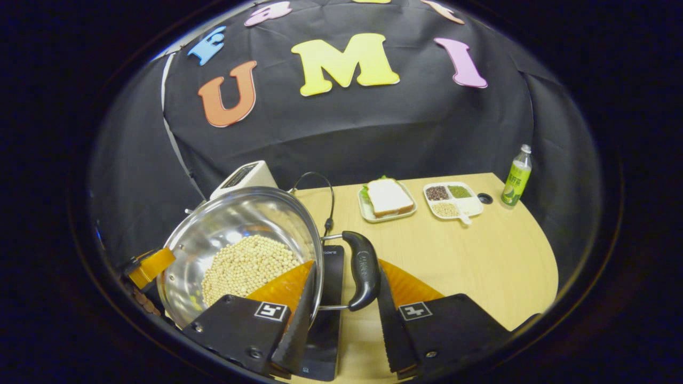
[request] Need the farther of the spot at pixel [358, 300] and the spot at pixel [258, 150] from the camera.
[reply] In terms of distance to the camera, between the spot at pixel [358, 300] and the spot at pixel [258, 150] the larger belongs to the spot at pixel [258, 150].
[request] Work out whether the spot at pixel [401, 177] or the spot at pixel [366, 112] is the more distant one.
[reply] Depth comparison of the spot at pixel [401, 177] and the spot at pixel [366, 112]: the farther is the spot at pixel [401, 177].
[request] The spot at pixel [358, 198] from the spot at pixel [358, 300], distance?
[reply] A straight line from the spot at pixel [358, 198] to the spot at pixel [358, 300] would be 40.9 cm long.
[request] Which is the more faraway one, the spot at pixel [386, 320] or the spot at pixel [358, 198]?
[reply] Between the spot at pixel [386, 320] and the spot at pixel [358, 198], the more distant from the lens is the spot at pixel [358, 198].
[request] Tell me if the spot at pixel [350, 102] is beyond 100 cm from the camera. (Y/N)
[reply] N
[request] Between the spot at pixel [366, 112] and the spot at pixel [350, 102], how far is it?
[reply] The distance of the spot at pixel [350, 102] from the spot at pixel [366, 112] is about 7.3 cm.
